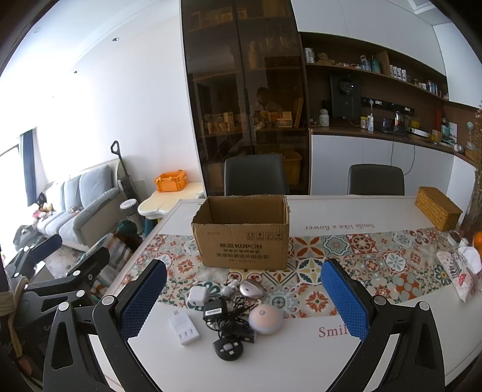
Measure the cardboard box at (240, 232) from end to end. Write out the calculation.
Actual size ≈ 22.8 cm
Edges: (193, 232), (288, 232)
Size in pixels = 288 − 193 = 95 px
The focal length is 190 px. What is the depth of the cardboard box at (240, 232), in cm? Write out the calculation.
Depth = focal length × actual size / size in pixels = 190 × 22.8 / 95 = 45.6 cm
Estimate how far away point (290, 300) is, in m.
0.387
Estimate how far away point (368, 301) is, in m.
0.065
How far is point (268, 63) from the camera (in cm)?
101.9
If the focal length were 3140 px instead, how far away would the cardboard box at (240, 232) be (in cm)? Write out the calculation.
Depth = focal length × actual size / size in pixels = 3140 × 22.8 / 95 = 753.6 cm
